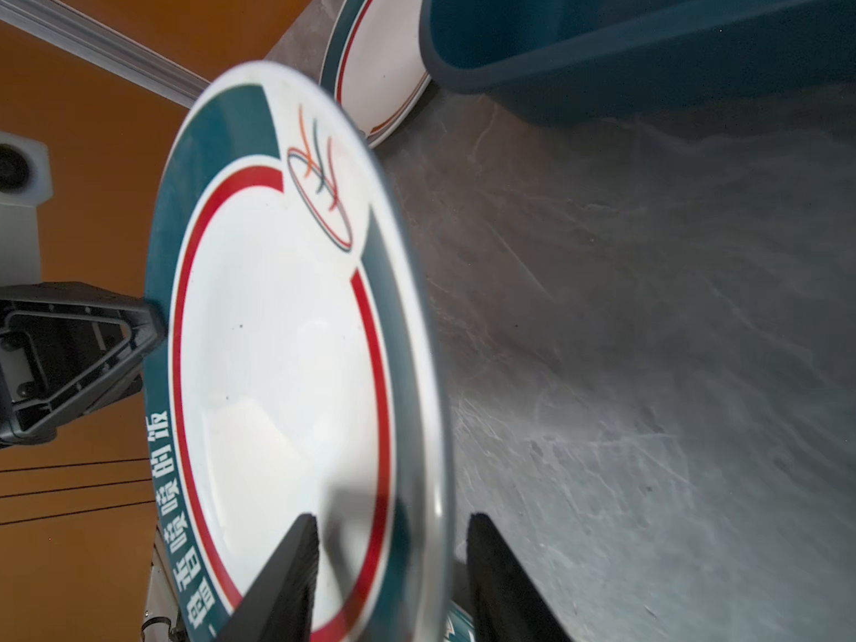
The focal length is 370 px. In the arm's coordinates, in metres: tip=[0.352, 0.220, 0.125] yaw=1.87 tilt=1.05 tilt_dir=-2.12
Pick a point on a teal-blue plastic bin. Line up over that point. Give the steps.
Teal-blue plastic bin: at (567, 58)
Where the gripper would land: (386, 532)
Gap right in the image ≈ 0.045 m
Gap up in the image ≈ 0.128 m
Image right, in the arm's axes = (cos(yaw), sin(yaw)) = (cos(1.87), sin(1.87)) = (-0.295, 0.956)
Image up, in the arm's axes = (-sin(yaw), cos(yaw)) = (-0.956, -0.295)
Move = gap right × image right + gap up × image up = 0.045 × (-0.295, 0.956) + 0.128 × (-0.956, -0.295) = (-0.136, 0.005) m
Goal = tip + move = (0.352, 0.220) + (-0.136, 0.005) = (0.216, 0.225) m
Length of the move = √((-0.136)² + 0.005²) = 0.136 m
Lined up already (within 0.02 m)? 0.136 ≥ 0.02, so no
